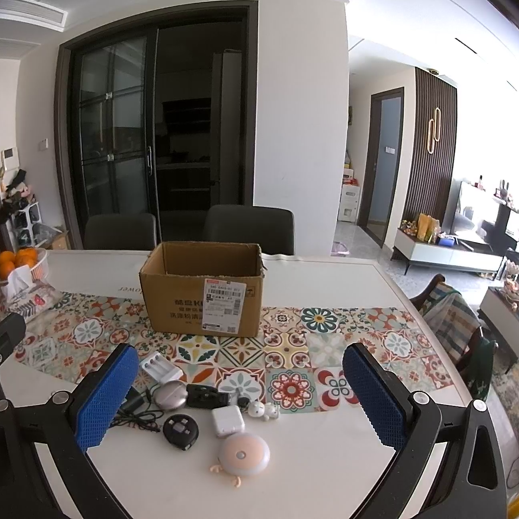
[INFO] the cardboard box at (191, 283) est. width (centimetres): 23.6
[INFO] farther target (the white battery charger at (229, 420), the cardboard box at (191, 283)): cardboard box
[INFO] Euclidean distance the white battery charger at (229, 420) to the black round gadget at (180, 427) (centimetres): 7.5
